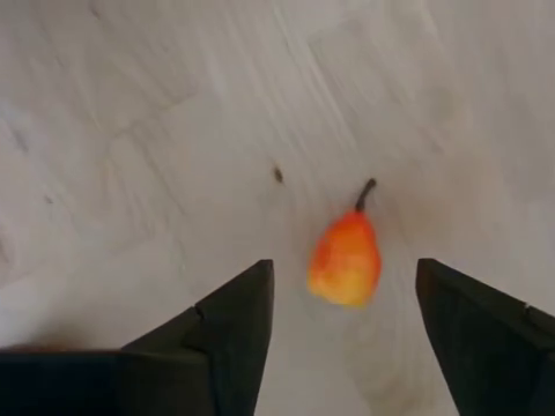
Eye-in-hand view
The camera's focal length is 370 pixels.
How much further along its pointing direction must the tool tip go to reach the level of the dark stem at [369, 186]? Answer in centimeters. 5.2
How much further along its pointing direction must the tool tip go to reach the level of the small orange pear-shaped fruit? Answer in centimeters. 2.3
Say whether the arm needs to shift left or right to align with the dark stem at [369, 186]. right
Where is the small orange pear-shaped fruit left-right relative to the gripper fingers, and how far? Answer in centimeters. right: 0.5
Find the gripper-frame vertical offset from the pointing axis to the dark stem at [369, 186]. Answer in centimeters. up: 1.1
